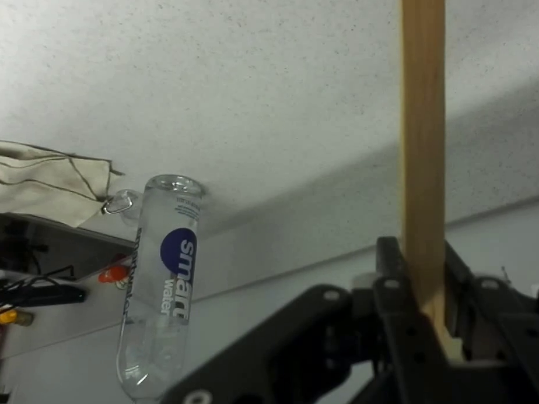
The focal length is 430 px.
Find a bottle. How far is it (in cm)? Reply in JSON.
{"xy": [163, 261], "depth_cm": 49.9}
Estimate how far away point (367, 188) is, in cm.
54.1
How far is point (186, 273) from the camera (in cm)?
51.0
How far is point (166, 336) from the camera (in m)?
0.474
